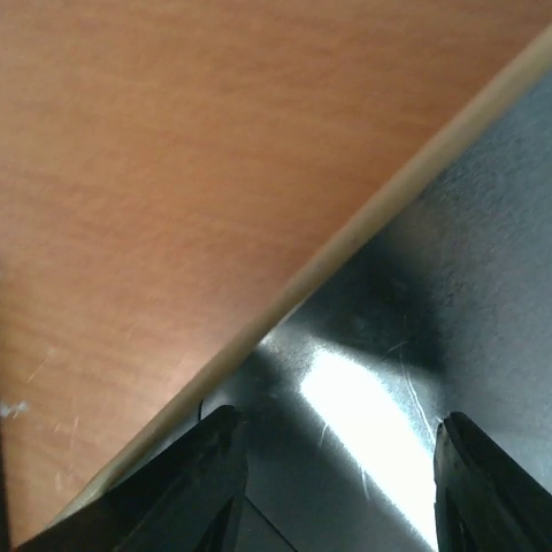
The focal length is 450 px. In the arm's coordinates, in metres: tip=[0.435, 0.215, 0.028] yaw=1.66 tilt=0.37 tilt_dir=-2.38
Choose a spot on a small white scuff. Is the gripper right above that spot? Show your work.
Small white scuff: pixel (6, 411)
Where the gripper would land: (358, 399)
Gap right in the picture ~ -0.113 m
Gap up in the picture ~ -0.017 m
Picture right, in the arm's axes = (cos(yaw), sin(yaw)) = (cos(1.66), sin(1.66)) = (-0.089, 0.996)
Picture up, in the arm's axes = (-sin(yaw), cos(yaw)) = (-0.996, -0.089)
Move = gap right * picture right + gap up * picture up = -0.113 * (-0.089, 0.996) + (-0.017) * (-0.996, -0.089) = (0.027, -0.111) m
Goal = tip + move = (0.435, 0.215) + (0.027, -0.111) = (0.462, 0.104) m
Length of the move = sqrt(0.027**2 + (-0.111)**2) = 0.114 m
Lined up (within 0.02 m)? 0.114 >= 0.02, so no
